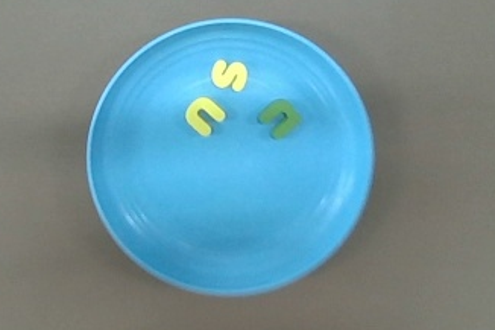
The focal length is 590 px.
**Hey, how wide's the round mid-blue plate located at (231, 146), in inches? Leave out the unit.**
7.6

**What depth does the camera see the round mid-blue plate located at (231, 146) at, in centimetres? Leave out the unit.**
41.8

